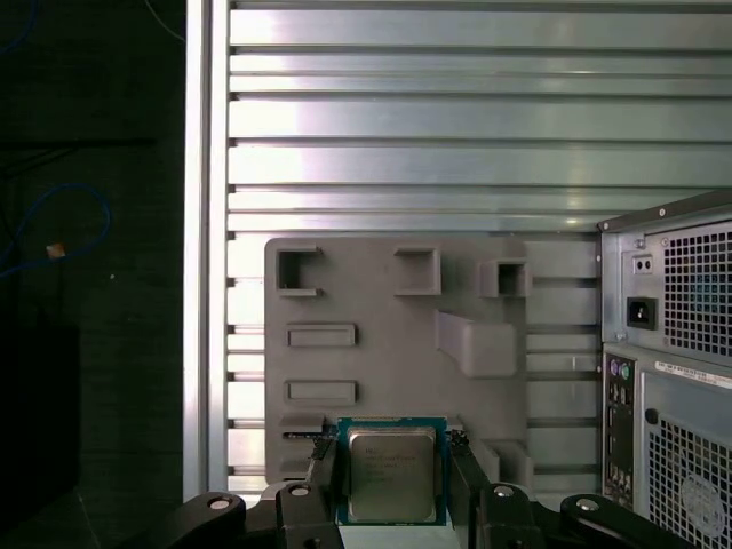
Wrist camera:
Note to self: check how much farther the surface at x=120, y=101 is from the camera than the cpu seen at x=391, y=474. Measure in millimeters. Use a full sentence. Measured from the camera, the surface at x=120, y=101 sits behind the cpu seen at x=391, y=474 by 1082 mm.
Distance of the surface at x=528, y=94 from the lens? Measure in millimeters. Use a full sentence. Relative to the camera, the surface at x=528, y=94 sits at a depth of 388 mm.
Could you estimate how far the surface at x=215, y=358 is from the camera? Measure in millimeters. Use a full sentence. The surface at x=215, y=358 has a depth from the camera of 382 mm.
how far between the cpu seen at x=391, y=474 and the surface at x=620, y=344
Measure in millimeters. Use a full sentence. The cpu seen at x=391, y=474 and the surface at x=620, y=344 sit about 284 mm from each other.
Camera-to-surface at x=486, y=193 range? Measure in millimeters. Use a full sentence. The surface at x=486, y=193 lies at roughly 387 mm from the camera.
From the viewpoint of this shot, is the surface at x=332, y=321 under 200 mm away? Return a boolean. False
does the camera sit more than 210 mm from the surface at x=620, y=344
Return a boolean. True
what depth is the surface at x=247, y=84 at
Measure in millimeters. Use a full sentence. The surface at x=247, y=84 appears at a camera distance of 388 mm.
